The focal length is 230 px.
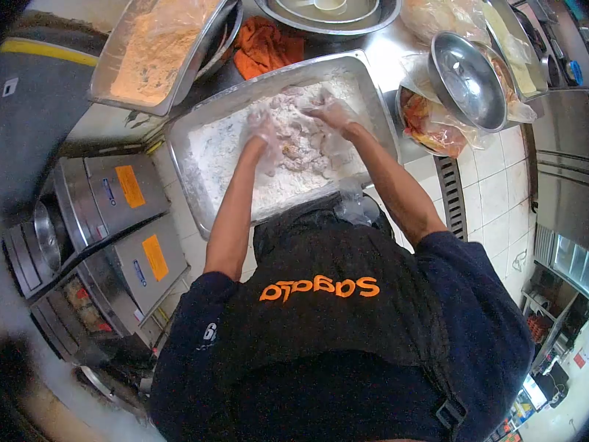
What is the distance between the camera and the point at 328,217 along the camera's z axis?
0.383 meters

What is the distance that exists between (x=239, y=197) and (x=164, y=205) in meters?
1.106

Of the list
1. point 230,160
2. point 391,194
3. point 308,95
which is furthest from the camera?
point 230,160

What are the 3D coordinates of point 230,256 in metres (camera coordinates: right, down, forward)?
(-0.115, 0.064, 0.395)

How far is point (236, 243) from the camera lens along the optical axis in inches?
16.07

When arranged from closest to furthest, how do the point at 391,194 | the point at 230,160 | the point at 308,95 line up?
the point at 391,194 → the point at 308,95 → the point at 230,160

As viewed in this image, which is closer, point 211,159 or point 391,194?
point 391,194

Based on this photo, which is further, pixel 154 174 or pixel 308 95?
pixel 154 174

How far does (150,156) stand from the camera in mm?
1350

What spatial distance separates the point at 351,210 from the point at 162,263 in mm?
1137

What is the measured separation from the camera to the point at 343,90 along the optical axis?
512mm

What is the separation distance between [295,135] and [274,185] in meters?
0.145

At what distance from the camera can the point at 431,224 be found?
324 mm

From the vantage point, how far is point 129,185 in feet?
3.226

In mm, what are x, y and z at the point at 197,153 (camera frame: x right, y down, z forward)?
(-274, -189, 575)

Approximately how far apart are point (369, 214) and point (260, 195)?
1.070 feet

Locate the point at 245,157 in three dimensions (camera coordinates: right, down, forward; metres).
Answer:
(-0.100, -0.128, 0.441)

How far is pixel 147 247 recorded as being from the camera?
985mm

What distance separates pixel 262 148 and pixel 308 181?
0.168 m

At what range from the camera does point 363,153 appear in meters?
0.419

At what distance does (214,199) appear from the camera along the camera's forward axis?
60.7 centimetres

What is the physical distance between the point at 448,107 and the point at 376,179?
0.216 m
